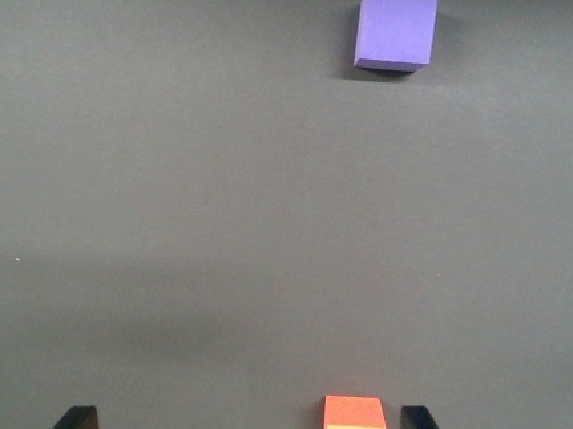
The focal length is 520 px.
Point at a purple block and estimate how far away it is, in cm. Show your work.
Location: (395, 15)
Endpoints: (359, 25), (432, 33)
Apparent size = √((432 − 359)² + (33 − 25)²) = 73 px
Real size ≈ 6.3 cm
Depth = focal length × real size / apparent size = 520 × 6.3 / 73 = 44.9 cm
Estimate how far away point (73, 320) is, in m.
0.588
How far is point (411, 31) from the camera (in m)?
0.448
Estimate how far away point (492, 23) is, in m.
0.495
